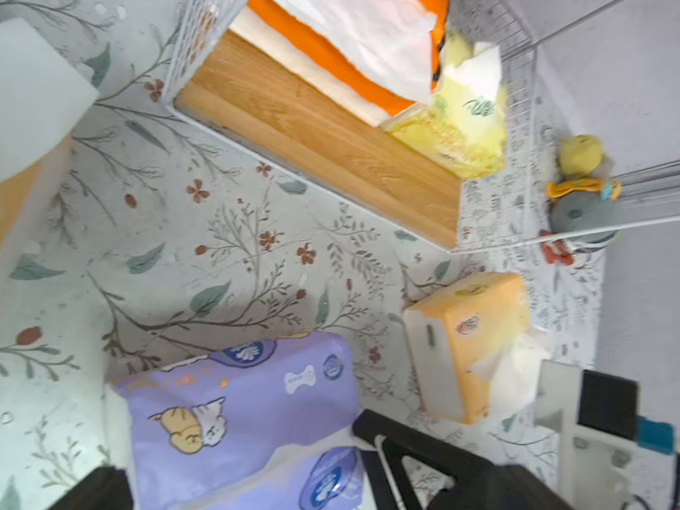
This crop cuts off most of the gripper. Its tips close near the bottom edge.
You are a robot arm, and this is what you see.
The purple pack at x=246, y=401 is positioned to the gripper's left.
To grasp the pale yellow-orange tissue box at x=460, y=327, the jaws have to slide right.
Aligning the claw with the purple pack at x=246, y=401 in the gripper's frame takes 3.9 centimeters left and 7.3 centimeters down.
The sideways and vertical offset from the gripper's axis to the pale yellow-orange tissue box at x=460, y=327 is 12.1 centimeters right and 11.4 centimeters down.
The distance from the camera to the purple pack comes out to 21.5 centimeters.
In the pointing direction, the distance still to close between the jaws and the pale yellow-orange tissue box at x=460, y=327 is 21.9 centimeters.
